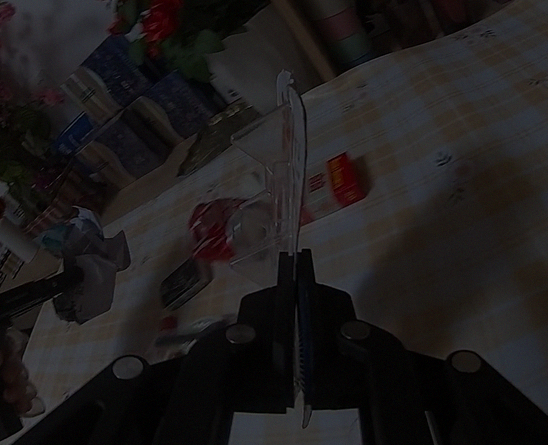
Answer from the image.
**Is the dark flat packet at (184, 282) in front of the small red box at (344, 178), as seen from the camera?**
no

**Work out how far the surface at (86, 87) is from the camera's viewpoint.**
74.3cm

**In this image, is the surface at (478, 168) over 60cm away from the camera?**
no

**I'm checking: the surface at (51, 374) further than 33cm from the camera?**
yes

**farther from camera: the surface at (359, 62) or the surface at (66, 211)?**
the surface at (66, 211)

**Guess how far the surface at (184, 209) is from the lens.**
55.7cm

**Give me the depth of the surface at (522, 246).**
21.7cm

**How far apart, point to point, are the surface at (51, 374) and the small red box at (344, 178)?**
56.7cm

